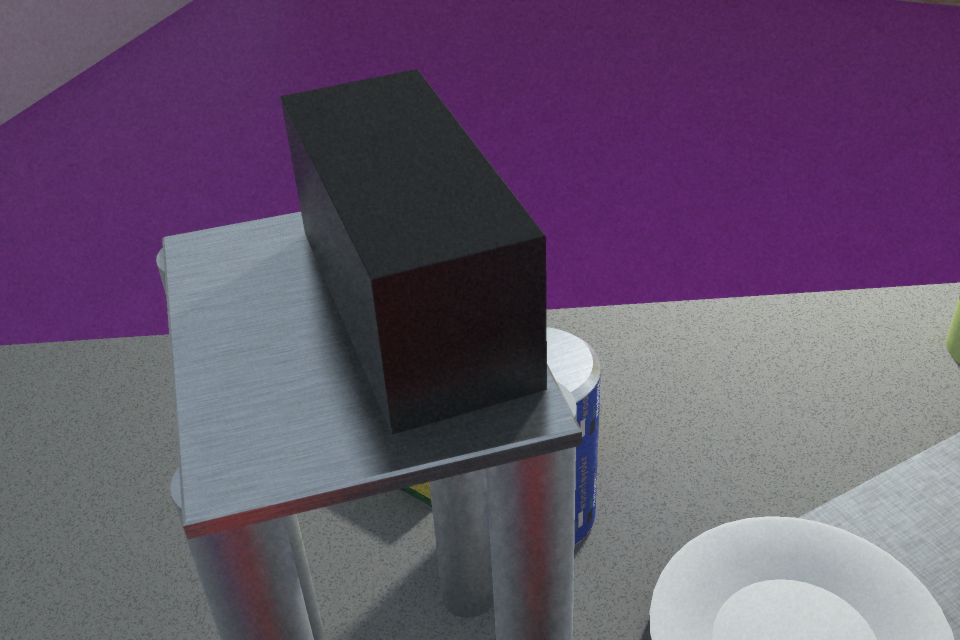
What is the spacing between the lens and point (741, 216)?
7.655 ft

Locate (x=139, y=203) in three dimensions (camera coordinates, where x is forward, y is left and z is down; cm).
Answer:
(249.5, 81.7, -28.0)

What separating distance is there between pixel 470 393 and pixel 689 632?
286mm

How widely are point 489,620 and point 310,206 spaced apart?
29.2cm

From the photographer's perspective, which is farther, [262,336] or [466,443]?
[262,336]

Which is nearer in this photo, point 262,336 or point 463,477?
point 262,336

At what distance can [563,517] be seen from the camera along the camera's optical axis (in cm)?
34.5

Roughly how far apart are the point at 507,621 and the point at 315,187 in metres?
0.171

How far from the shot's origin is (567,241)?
228.7 cm

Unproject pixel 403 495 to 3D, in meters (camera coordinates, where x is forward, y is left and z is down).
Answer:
(0.642, 0.047, 0.108)

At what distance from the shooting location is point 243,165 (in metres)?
2.615

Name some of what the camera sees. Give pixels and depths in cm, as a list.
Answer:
- block [419,248]: 29.3 cm

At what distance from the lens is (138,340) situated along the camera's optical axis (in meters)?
0.773

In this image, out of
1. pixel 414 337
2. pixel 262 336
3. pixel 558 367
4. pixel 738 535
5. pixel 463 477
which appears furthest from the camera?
pixel 738 535

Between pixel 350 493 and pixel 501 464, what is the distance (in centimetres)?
4.7

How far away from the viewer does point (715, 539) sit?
1.913ft

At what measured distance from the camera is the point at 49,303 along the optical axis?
86.41 inches

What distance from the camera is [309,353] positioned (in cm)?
35.2
